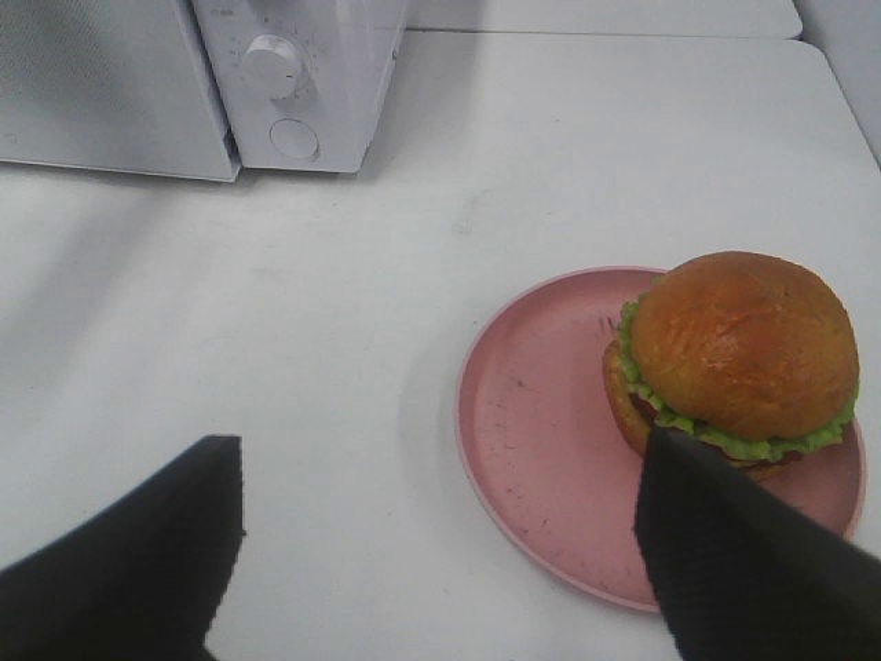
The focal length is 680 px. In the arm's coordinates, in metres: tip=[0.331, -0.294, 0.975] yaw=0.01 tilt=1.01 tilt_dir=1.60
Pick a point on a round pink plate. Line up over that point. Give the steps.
Round pink plate: pixel (538, 412)
Spot straight below the gripper: below the image
Gap right in the image ≈ 0.057 m
Gap up in the image ≈ 0.142 m
Image right, in the arm's axes = (cos(yaw), sin(yaw)) = (cos(0.01), sin(0.01)) = (1.000, 0.010)
Image up, in the arm's axes = (-sin(yaw), cos(yaw)) = (-0.010, 1.000)
Move = gap right × image right + gap up × image up = 0.057 × (1.000, 0.010) + 0.142 × (-0.010, 1.000) = (0.056, 0.143) m
New position = tip + move = (0.331, -0.294) + (0.056, 0.143) = (0.387, -0.151) m
Length of the move = √(0.056² + 0.143²) = 0.154 m
Already lined up (within 0.02 m)? 0.154 ≥ 0.02, so no
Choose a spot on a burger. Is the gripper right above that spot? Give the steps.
Burger: pixel (744, 346)
Spot straight below the gripper: below the image
Gap right in the image ≈ 0.133 m
Gap up in the image ≈ 0.120 m
Image right, in the arm's axes = (cos(yaw), sin(yaw)) = (cos(0.01), sin(0.01)) = (1.000, 0.010)
Image up, in the arm's axes = (-sin(yaw), cos(yaw)) = (-0.010, 1.000)
Move = gap right × image right + gap up × image up = 0.133 × (1.000, 0.010) + 0.120 × (-0.010, 1.000) = (0.132, 0.121) m
New position = tip + move = (0.331, -0.294) + (0.132, 0.121) = (0.463, -0.173) m
Length of the move = √(0.132² + 0.121²) = 0.179 m
Lined up (within 0.02 m)? 0.179 ≥ 0.02, so no
